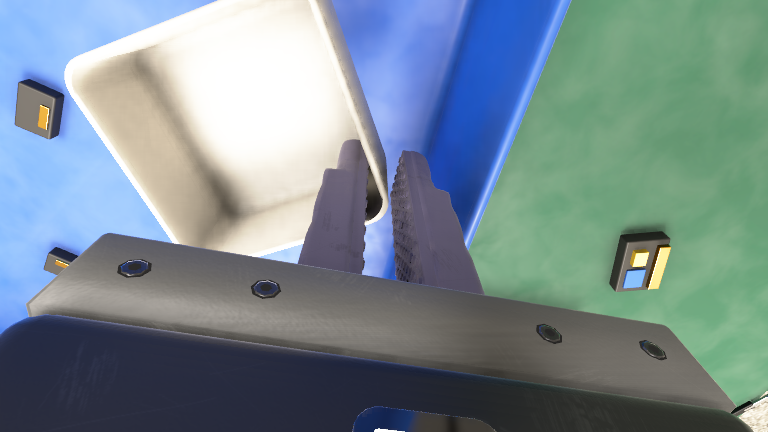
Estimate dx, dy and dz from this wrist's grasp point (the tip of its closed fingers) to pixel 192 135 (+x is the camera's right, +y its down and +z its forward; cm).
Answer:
(-8.9, -1.8, 0.9)

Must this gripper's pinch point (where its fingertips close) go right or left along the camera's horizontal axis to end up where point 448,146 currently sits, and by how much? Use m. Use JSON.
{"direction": "right", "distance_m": 0.038}

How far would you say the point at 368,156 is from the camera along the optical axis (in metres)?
0.151

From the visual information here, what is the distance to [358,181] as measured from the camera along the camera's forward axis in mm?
140

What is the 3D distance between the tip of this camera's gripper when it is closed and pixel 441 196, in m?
0.049

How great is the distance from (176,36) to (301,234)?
0.316 feet

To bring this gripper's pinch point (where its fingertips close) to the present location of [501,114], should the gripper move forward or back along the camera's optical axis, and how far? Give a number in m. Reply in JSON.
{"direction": "back", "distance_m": 0.024}

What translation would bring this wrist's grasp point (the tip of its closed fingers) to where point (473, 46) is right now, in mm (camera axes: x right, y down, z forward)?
(50, -71, 37)

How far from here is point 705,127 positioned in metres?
0.288

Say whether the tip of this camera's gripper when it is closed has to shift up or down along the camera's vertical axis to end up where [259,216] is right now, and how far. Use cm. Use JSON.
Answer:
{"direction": "down", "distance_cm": 2.1}

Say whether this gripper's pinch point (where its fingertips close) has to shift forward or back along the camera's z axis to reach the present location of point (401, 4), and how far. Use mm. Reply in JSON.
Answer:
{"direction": "forward", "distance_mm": 58}

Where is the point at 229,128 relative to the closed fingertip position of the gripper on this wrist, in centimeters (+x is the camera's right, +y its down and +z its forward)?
(-7.1, -2.1, 0.8)

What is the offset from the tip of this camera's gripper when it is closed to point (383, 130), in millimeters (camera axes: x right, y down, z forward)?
(1, -38, 97)

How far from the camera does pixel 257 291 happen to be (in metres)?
0.067

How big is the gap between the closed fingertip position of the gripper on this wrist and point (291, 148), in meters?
0.046

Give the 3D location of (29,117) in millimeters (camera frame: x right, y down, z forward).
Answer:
(-228, -63, 264)

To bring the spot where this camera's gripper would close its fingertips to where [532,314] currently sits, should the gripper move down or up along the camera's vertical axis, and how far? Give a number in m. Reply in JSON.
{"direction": "down", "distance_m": 0.039}

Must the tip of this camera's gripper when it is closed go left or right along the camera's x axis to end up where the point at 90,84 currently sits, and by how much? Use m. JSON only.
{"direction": "left", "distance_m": 0.102}

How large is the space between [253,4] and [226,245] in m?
0.101

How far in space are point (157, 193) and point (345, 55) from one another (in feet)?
0.303
